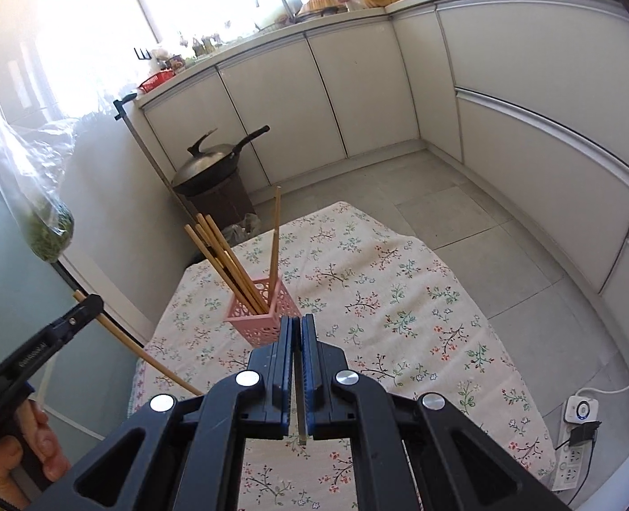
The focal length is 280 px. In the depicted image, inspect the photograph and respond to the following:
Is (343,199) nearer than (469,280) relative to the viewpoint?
No

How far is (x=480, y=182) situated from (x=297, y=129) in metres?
0.81

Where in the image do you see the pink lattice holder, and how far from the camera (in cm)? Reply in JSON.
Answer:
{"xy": [263, 320], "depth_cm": 34.2}

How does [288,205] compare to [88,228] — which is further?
[288,205]

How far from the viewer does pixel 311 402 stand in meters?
0.07

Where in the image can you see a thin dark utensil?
(301, 411)

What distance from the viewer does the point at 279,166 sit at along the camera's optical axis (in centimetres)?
125.6

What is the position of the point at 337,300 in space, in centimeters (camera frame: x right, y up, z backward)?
(3.8, -7.4, -44.9)

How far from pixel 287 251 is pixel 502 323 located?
0.56 meters

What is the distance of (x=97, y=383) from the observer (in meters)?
0.38

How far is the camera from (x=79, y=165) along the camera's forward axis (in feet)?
1.79

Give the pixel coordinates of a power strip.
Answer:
[569,470]

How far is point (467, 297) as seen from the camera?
1.221 feet

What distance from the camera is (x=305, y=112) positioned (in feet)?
3.63

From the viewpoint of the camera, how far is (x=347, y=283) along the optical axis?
1.534ft

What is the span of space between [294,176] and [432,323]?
109.6 cm

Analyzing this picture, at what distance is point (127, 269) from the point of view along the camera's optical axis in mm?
692

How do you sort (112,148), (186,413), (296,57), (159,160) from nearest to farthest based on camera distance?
(186,413) → (112,148) → (296,57) → (159,160)

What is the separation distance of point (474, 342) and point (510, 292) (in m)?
0.43

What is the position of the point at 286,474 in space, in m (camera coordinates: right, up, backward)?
(-0.030, -0.270, -0.259)
